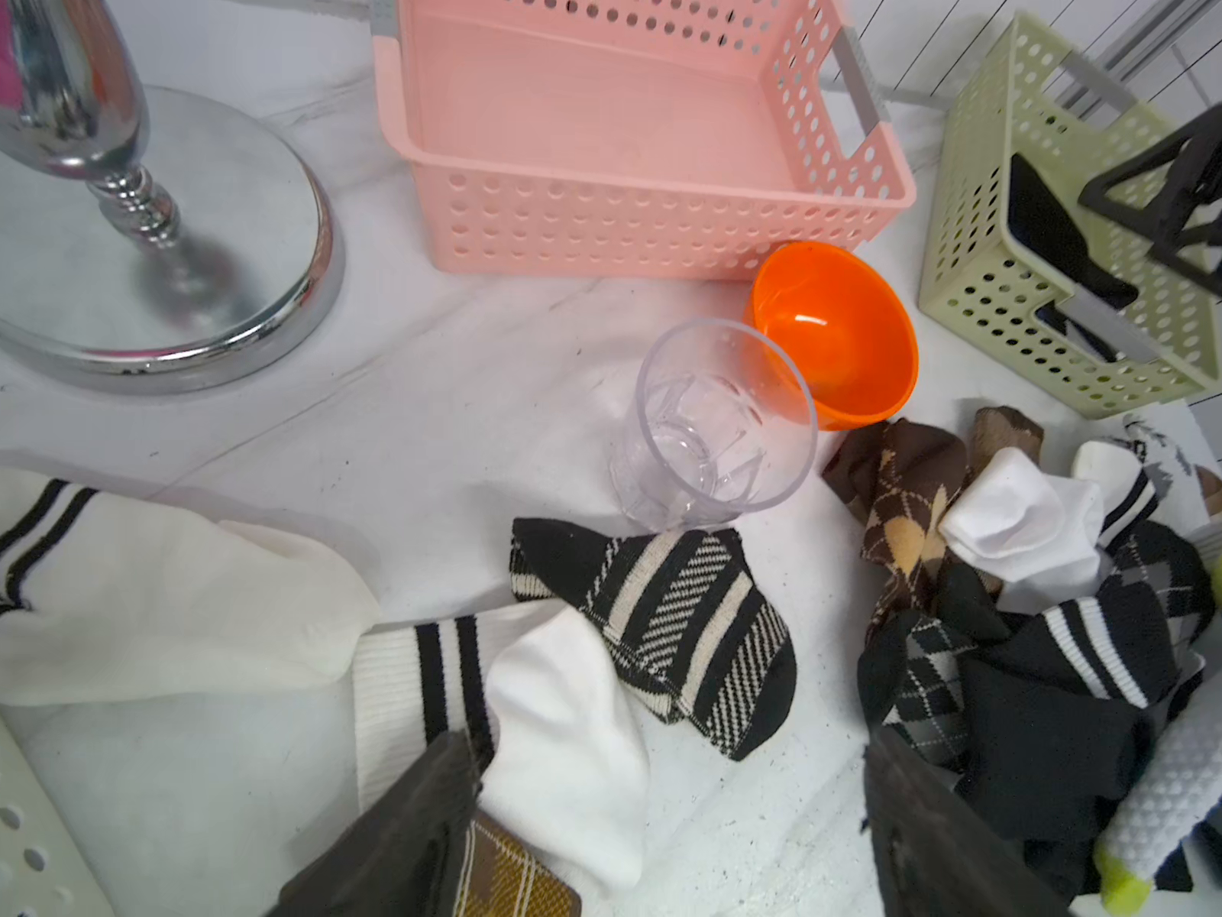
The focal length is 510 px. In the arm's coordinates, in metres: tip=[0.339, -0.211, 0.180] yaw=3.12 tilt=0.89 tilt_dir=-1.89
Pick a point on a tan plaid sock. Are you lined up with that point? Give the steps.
Tan plaid sock: pixel (509, 881)
Where the gripper would land if lowered straight down: (545, 708)
Error right in the image ≈ -0.009 m
Error up in the image ≈ -0.052 m
Image right, in the arm's axes = (cos(yaw), sin(yaw)) = (cos(3.12), sin(3.12)) = (-1.000, 0.022)
Image up, in the arm's axes = (-sin(yaw), cos(yaw)) = (-0.022, -1.000)
Move = error right * image right + error up * image up = -0.009 * (-1.000, 0.022) + (-0.052) * (-0.022, -1.000) = (0.010, 0.052) m
Target = tip + move = (0.339, -0.211) + (0.010, 0.052) = (0.349, -0.159) m
Length of the move = sqrt(0.010^2 + 0.052^2) = 0.053 m
Lined up (within 0.02 m)? 0.053 >= 0.02, so no
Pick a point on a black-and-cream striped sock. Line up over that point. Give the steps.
Black-and-cream striped sock: pixel (675, 619)
Where the gripper would land if lowered straight down: (545, 708)
Error right in the image ≈ 0.060 m
Error up in the image ≈ 0.034 m
Image right, in the arm's axes = (cos(yaw), sin(yaw)) = (cos(3.12), sin(3.12)) = (-1.000, 0.022)
Image up, in the arm's axes = (-sin(yaw), cos(yaw)) = (-0.022, -1.000)
Move = error right * image right + error up * image up = 0.060 * (-1.000, 0.022) + 0.034 * (-0.022, -1.000) = (-0.061, -0.033) m
Target = tip + move = (0.339, -0.211) + (-0.061, -0.033) = (0.278, -0.244) m
Length of the move = sqrt((-0.061)^2 + (-0.033)^2) = 0.069 m
Lined up already (within 0.02 m)? 0.069 >= 0.02, so no
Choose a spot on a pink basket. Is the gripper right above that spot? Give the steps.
Pink basket: pixel (606, 213)
Where the gripper would land if lowered straight down: (545, 708)
Error right in the image ≈ 0.012 m
Error up in the image ≈ 0.220 m
Image right, in the arm's axes = (cos(yaw), sin(yaw)) = (cos(3.12), sin(3.12)) = (-1.000, 0.022)
Image up, in the arm's axes = (-sin(yaw), cos(yaw)) = (-0.022, -1.000)
Move = error right * image right + error up * image up = 0.012 * (-1.000, 0.022) + 0.220 * (-0.022, -1.000) = (-0.017, -0.220) m
Target = tip + move = (0.339, -0.211) + (-0.017, -0.220) = (0.322, -0.431) m
Length of the move = sqrt((-0.017)^2 + (-0.220)^2) = 0.221 m
Lined up (within 0.02 m)? 0.221 >= 0.02, so no
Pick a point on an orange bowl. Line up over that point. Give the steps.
Orange bowl: pixel (843, 341)
Where the gripper would land if lowered straight down: (545, 708)
Error right in the image ≈ 0.181 m
Error up in the image ≈ 0.202 m
Image right, in the arm's axes = (cos(yaw), sin(yaw)) = (cos(3.12), sin(3.12)) = (-1.000, 0.022)
Image up, in the arm's axes = (-sin(yaw), cos(yaw)) = (-0.022, -1.000)
Move = error right * image right + error up * image up = 0.181 * (-1.000, 0.022) + 0.202 * (-0.022, -1.000) = (-0.185, -0.198) m
Target = tip + move = (0.339, -0.211) + (-0.185, -0.198) = (0.154, -0.409) m
Length of the move = sqrt((-0.185)^2 + (-0.198)^2) = 0.271 m
Lined up already (within 0.02 m)? 0.271 >= 0.02, so no
